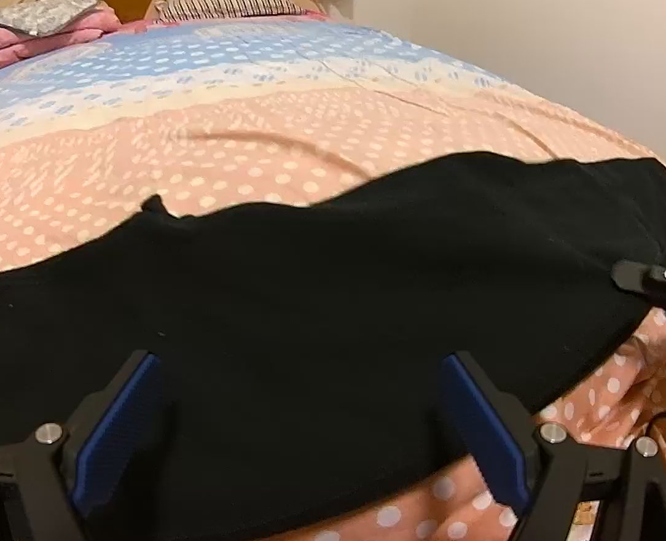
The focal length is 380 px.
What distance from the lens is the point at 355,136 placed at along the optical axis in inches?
11.58

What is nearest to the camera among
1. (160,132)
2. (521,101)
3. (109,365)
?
(109,365)

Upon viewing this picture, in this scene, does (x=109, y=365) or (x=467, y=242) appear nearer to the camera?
(x=109, y=365)

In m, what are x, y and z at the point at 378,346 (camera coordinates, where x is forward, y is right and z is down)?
(0.153, 0.019, 0.031)

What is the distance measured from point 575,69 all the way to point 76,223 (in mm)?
1806

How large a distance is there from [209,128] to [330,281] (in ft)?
0.704

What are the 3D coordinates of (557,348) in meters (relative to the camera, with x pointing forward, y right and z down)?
(0.153, 0.106, 0.037)

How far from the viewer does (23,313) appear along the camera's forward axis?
0.480 ft

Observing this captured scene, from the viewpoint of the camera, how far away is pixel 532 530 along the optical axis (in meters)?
0.046

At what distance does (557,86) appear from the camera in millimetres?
1340

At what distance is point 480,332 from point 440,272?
3.6 cm

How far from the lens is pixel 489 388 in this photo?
0.304 ft

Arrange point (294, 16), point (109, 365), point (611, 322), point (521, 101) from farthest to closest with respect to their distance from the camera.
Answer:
point (294, 16) → point (521, 101) → point (611, 322) → point (109, 365)

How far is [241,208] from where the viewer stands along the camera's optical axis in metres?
0.192

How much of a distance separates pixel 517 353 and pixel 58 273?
0.763 ft

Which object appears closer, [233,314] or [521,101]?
[233,314]

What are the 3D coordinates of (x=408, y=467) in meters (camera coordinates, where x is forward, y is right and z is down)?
(0.119, 0.028, 0.069)

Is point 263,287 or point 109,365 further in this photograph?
point 263,287

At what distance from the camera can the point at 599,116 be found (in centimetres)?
121.5

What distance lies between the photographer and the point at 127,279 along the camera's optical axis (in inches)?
6.55

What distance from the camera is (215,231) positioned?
18.2 centimetres

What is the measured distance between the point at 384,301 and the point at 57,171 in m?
0.316

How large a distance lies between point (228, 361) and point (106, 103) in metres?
0.461
